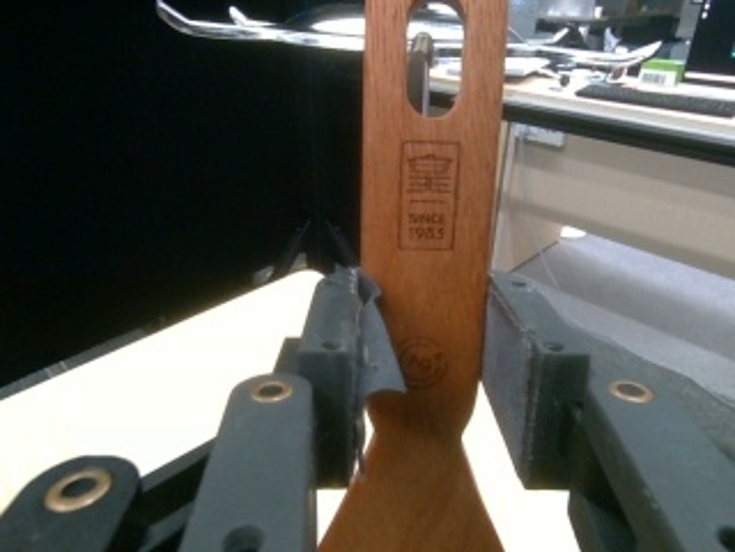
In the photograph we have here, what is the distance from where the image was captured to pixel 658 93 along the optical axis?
1.256 metres

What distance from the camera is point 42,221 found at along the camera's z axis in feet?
3.285

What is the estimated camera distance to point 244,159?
1281 mm

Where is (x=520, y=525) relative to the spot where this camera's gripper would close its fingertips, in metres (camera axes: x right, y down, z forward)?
(0.122, 0.207, 0.314)

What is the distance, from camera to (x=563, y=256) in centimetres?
174.7

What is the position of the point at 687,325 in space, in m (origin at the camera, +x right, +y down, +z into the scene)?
(0.925, 0.143, 1.421)

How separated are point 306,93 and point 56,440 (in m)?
1.057

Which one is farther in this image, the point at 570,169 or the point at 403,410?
the point at 570,169

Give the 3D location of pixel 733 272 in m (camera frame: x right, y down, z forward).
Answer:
(0.873, -0.008, 1.170)

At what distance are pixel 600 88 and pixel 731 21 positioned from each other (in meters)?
0.339

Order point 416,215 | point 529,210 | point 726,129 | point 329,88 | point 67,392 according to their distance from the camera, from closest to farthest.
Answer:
point 416,215 → point 67,392 → point 726,129 → point 329,88 → point 529,210

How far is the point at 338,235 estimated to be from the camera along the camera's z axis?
1.475m

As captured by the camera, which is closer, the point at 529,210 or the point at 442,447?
the point at 442,447

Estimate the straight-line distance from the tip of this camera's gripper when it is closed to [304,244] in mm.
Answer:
1406

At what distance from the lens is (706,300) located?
1.522 meters

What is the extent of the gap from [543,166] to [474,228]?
1432 mm

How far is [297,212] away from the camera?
1468 millimetres

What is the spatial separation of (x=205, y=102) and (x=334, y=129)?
1.204ft

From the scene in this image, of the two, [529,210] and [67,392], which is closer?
[67,392]

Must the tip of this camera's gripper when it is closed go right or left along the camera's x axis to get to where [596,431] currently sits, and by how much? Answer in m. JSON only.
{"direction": "right", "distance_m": 0.020}

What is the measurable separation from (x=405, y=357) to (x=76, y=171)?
1116 mm

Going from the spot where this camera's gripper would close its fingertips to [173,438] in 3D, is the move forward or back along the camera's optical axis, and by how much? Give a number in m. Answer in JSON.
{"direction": "forward", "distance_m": 0.393}

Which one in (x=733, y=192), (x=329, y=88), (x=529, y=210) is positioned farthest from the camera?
(x=529, y=210)

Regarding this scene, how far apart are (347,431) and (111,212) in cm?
116.7

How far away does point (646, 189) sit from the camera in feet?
4.066

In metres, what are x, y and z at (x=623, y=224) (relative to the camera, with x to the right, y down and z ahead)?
(0.680, -0.137, 1.312)

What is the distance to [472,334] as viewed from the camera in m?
0.097
